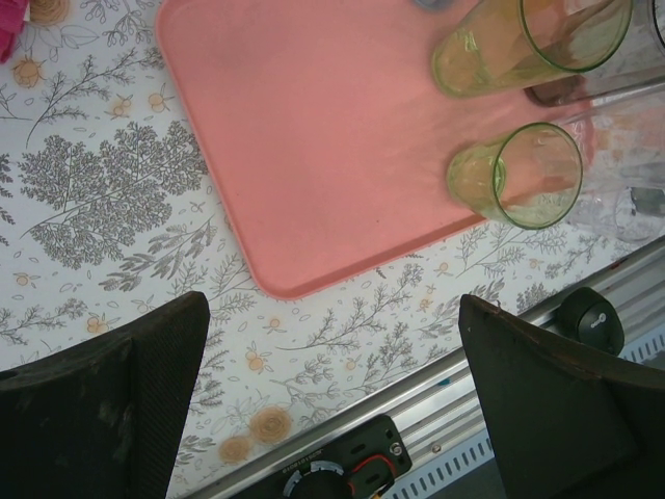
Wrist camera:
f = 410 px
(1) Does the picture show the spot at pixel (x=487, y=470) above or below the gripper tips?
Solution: In the picture, the spot at pixel (x=487, y=470) is below the gripper tips.
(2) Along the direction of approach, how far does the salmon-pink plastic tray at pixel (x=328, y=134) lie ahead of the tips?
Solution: Around 23 centimetres forward.
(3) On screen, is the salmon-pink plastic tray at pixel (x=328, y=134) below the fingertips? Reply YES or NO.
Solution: NO.
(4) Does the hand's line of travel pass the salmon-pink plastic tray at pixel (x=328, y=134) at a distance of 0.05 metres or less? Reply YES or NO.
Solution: NO.
